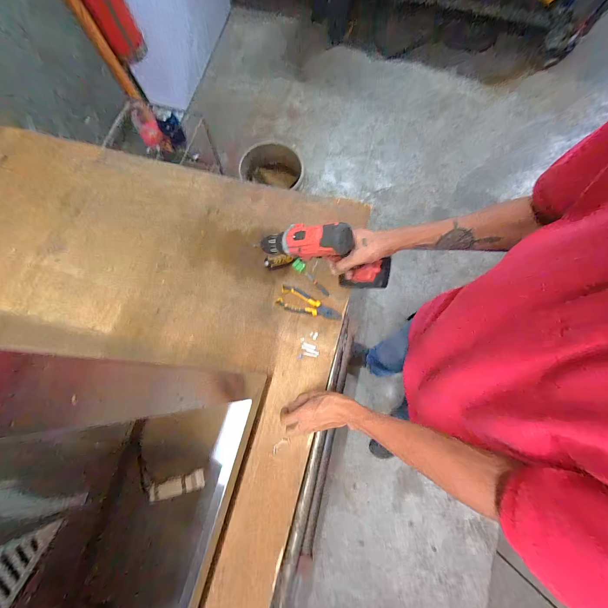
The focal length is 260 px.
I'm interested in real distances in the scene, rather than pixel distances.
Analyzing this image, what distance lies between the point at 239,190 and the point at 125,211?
1.040 feet

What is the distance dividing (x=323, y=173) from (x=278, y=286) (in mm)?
1315

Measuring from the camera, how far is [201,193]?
0.727m

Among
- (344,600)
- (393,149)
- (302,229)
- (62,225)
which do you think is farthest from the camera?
(393,149)

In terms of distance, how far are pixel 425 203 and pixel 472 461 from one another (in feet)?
5.365

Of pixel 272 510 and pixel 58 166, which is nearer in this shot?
pixel 272 510

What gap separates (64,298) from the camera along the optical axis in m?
0.667

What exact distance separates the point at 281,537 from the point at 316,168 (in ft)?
5.874

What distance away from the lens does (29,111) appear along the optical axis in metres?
0.851

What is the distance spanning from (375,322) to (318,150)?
113.3 cm

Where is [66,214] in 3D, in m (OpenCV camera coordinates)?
(-0.648, -0.243, 0.717)

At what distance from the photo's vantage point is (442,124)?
5.425 ft

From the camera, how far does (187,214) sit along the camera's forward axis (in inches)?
28.22

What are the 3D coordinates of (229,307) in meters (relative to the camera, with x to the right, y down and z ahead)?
(-0.189, 0.009, 0.672)

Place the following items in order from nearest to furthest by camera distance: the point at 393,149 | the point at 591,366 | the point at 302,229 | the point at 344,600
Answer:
the point at 591,366 → the point at 302,229 → the point at 344,600 → the point at 393,149

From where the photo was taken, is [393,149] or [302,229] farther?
[393,149]

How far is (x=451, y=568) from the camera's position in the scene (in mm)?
1125

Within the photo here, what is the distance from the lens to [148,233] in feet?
2.336

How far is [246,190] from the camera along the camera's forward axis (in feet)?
2.367

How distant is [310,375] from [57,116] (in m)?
1.231

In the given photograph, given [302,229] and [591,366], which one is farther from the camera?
[302,229]

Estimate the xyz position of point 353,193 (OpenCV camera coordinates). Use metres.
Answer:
(0.305, -0.675, 1.612)

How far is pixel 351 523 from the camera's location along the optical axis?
1.180m
